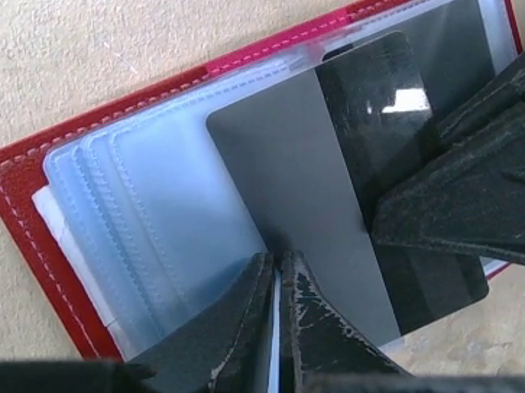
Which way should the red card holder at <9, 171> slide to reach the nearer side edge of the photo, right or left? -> left
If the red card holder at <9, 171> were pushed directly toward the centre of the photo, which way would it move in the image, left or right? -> right
